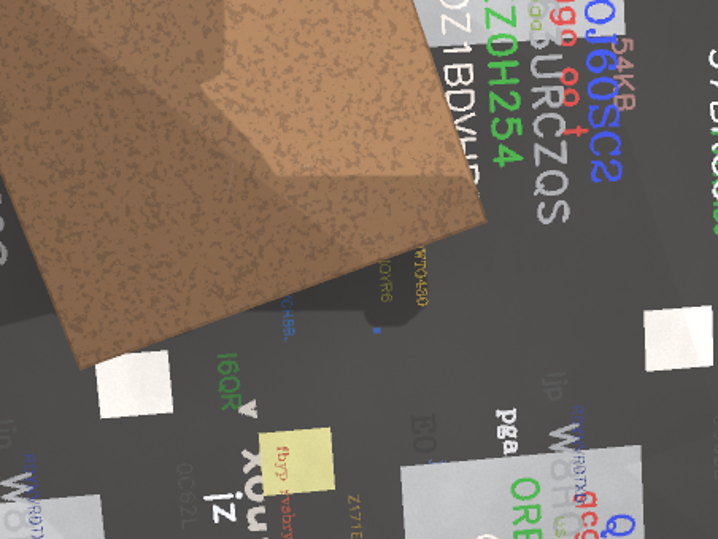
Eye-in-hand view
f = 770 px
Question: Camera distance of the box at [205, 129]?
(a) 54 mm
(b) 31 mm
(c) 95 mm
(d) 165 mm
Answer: (d) 165 mm

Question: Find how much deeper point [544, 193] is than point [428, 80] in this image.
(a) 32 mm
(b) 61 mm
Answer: (b) 61 mm

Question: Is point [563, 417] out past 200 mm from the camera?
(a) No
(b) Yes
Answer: (b) Yes

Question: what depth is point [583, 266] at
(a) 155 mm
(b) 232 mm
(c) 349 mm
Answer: (b) 232 mm

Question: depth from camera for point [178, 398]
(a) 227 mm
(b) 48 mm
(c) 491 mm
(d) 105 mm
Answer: (a) 227 mm

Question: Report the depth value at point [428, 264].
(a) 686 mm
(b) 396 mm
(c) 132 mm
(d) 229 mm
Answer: (d) 229 mm

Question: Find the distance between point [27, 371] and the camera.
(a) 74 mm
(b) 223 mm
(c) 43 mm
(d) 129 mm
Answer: (b) 223 mm

